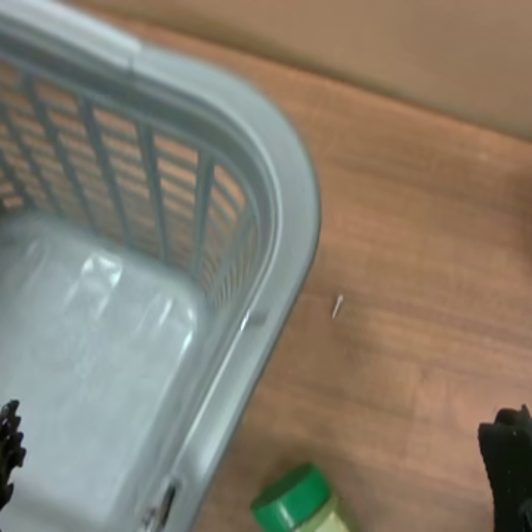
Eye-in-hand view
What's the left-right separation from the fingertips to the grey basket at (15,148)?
Left 16.7 centimeters

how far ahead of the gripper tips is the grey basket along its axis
27.0 centimeters

